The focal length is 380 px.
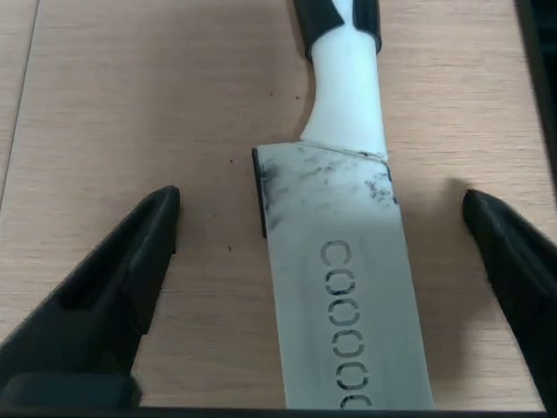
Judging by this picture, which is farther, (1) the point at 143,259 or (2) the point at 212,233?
(2) the point at 212,233

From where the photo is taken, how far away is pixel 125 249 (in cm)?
9.5

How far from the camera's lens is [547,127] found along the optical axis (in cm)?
13.9

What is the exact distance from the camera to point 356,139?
12.0cm

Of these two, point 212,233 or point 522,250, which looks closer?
point 522,250

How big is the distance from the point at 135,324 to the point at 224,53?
109mm

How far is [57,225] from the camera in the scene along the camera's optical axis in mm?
130

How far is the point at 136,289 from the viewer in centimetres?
9.0

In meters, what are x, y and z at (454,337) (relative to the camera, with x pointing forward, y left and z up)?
(0.116, -0.055, -0.040)

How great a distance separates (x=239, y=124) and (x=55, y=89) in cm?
7.2

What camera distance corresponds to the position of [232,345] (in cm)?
11.7

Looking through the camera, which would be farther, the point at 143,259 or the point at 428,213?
the point at 428,213

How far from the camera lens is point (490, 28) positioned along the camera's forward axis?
6.05 inches

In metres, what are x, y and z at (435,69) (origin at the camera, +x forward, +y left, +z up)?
(0.148, -0.063, 0.056)

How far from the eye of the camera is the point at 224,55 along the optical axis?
0.15 metres

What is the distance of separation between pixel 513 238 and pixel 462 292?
0.03m

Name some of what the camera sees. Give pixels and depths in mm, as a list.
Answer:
- knife [341, 290]: 110 mm

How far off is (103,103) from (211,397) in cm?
11.1
